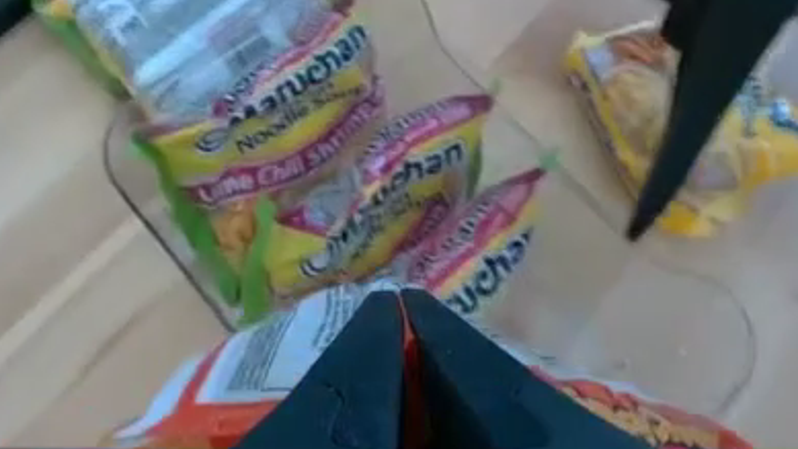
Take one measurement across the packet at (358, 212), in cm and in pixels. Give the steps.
Actual size ≈ 11.6 cm
Edge pixels: (267, 278), (483, 125)
Size in pixels = √((483 - 267)² + (278 - 125)²) = 265 px
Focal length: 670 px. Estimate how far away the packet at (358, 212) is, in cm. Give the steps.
Depth = focal length · actual size / size in pixels = 670 · 11.6 / 265 = 29.3 cm
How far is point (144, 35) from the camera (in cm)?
35.5
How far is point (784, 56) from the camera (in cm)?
45.4
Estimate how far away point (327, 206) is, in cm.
28.8
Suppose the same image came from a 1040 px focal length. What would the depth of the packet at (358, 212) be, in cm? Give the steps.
Depth = focal length · actual size / size in pixels = 1040 · 11.6 / 265 = 45.5 cm
